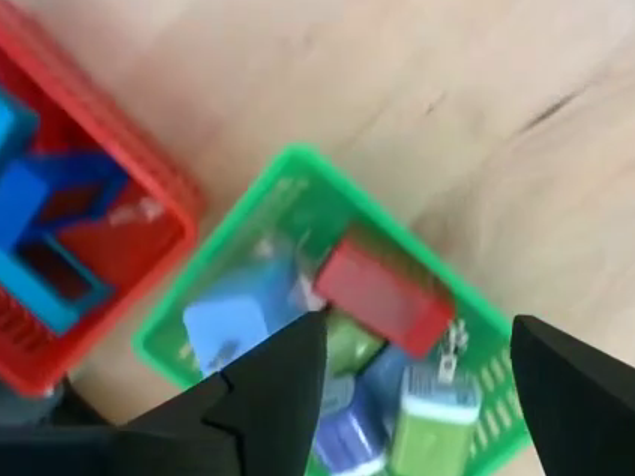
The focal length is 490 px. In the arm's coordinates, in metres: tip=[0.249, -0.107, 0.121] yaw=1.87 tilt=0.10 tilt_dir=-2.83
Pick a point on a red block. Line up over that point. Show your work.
Red block: at (383, 295)
Going straight down, the gripper lands at: (400, 250)
Error right in the image ~ -0.006 m
Error up in the image ~ -0.020 m
Image right, in the arm's axes = (cos(yaw), sin(yaw)) = (cos(1.87), sin(1.87)) = (-0.295, 0.956)
Image up, in the arm's axes = (-sin(yaw), cos(yaw)) = (-0.956, -0.295)
Move = error right * image right + error up * image up = -0.006 * (-0.295, 0.956) + (-0.020) * (-0.956, -0.295) = (0.021, 0.000) m
Goal = tip + move = (0.249, -0.107) + (0.021, 0.000) = (0.270, -0.107) m
Distance to move = sqrt(0.021**2 + 0.000**2) = 0.021 m
Lined up already (within 0.02 m)? 0.021 >= 0.02, so no
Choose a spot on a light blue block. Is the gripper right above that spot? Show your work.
Light blue block: at (236, 317)
Going straight down, the gripper lands at: (400, 250)
Error right in the image ~ -0.056 m
Error up in the image ~ -0.016 m
Image right, in the arm's axes = (cos(yaw), sin(yaw)) = (cos(1.87), sin(1.87)) = (-0.295, 0.956)
Image up, in the arm's axes = (-sin(yaw), cos(yaw)) = (-0.956, -0.295)
Move = error right * image right + error up * image up = -0.056 * (-0.295, 0.956) + (-0.016) * (-0.956, -0.295) = (0.032, -0.049) m
Goal = tip + move = (0.249, -0.107) + (0.032, -0.049) = (0.281, -0.156) m
Distance to move = sqrt(0.032**2 + (-0.049)**2) = 0.059 m
Lined up (within 0.02 m)? 0.059 >= 0.02, so no
